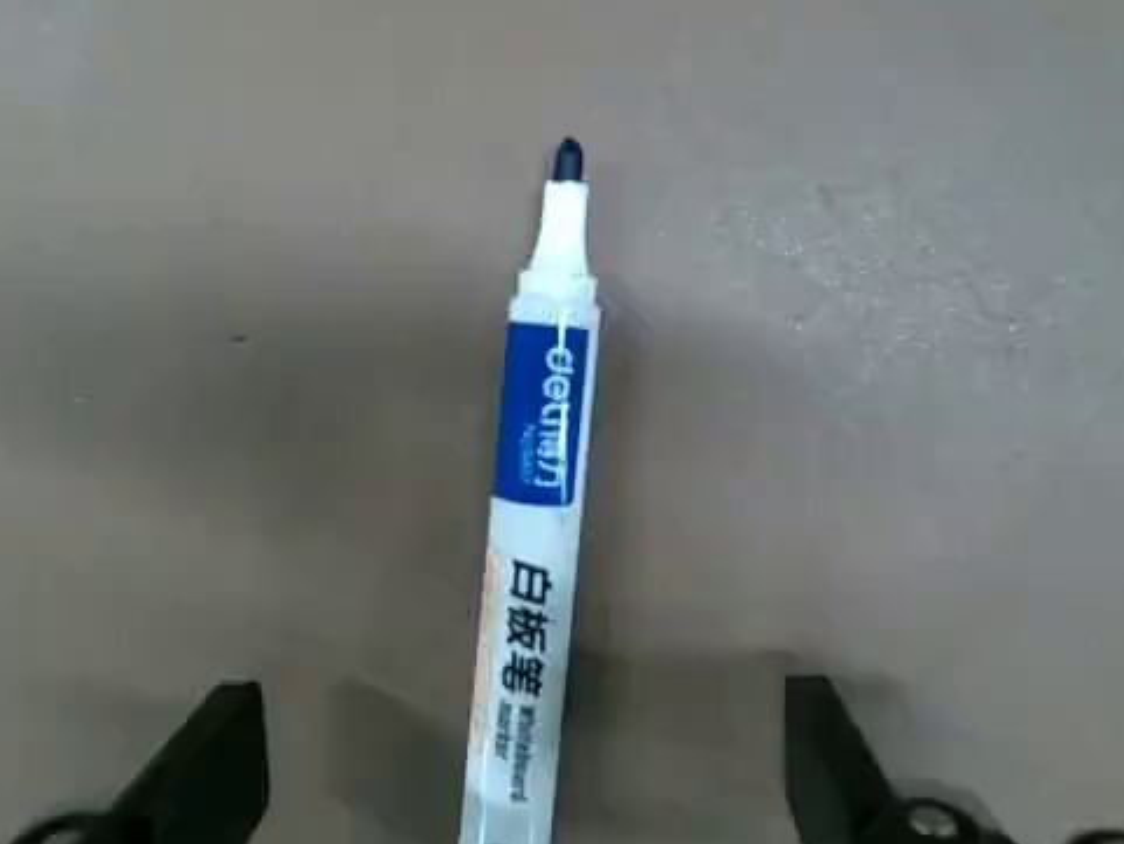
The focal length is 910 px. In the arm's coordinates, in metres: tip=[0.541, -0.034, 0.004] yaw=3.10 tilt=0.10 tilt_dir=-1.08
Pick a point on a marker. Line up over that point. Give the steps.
Marker: pixel (533, 534)
Spot straight below the gripper: (532, 688)
Gap right in the picture ≈ 0.002 m
Gap up in the picture ≈ 0.029 m
Picture right, in the arm's axes = (cos(yaw), sin(yaw)) = (cos(3.10), sin(3.10)) = (-0.999, 0.042)
Picture up, in the arm's axes = (-sin(yaw), cos(yaw)) = (-0.042, -0.999)
Move = gap right × picture right + gap up × picture up = 0.002 × (-0.999, 0.042) + 0.029 × (-0.042, -0.999) = (-0.003, -0.029) m
Goal = tip + move = (0.541, -0.034) + (-0.003, -0.029) = (0.538, -0.063) m
Distance to move = √((-0.003)² + (-0.029)²) = 0.029 m
Lined up already (within 0.02 m)? 0.029 ≥ 0.02, so no
